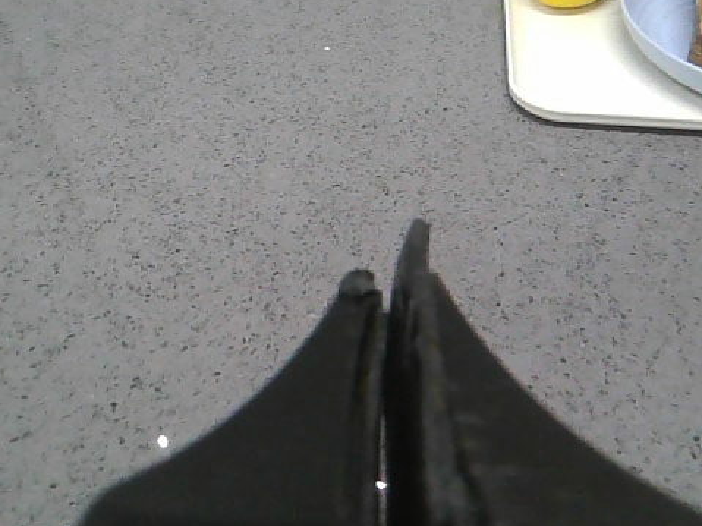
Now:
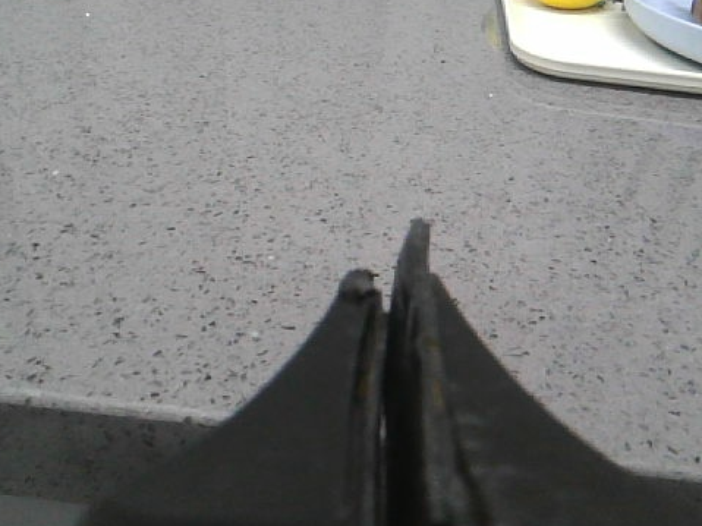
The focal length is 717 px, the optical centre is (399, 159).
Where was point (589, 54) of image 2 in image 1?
[586, 80]
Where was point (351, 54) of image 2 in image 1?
[359, 109]
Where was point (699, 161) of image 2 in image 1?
[675, 232]
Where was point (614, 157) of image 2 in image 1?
[597, 234]
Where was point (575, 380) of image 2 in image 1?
hidden
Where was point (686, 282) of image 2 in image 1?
[644, 396]
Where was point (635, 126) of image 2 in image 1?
[620, 186]
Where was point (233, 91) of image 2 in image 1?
[256, 180]
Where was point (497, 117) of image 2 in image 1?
[493, 188]
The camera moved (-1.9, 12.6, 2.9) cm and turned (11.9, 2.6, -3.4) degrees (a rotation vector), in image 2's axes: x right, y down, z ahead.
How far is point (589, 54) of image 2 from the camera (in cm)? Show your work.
Same point in image 1: (586, 80)
Lens distortion: small
With the camera's turn undone = (586, 80) rotated by (-11.9, -2.6, 3.4) degrees = (551, 240)
Parallax in y = 240 - 54 = 186 px
Pixels from centre = 240 - 159 = 81 px
Depth = (focal length * move down - pixels from centre * move ahead) / parallax = (717 * 12.6 - 81 * 2.9) / 186 = (9034.2 - 234.9) / 186 = 8799.3 / 186 = 47.3 cm
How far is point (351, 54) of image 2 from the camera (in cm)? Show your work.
Same point in image 1: (359, 109)
Lens distortion: small
With the camera's turn undone = (359, 109) rotated by (-11.9, -2.6, 3.4) degrees = (324, 255)
Parallax in y = 255 - 54 = 201 px
Pixels from centre = 255 - 159 = 96 px
Depth = (focal length * move down - pixels from centre * move ahead) / parallax = (717 * 12.6 - 96 * 2.9) / 201 = (9034.2 - 278.4) / 201 = 8755.8 / 201 = 43.6 cm
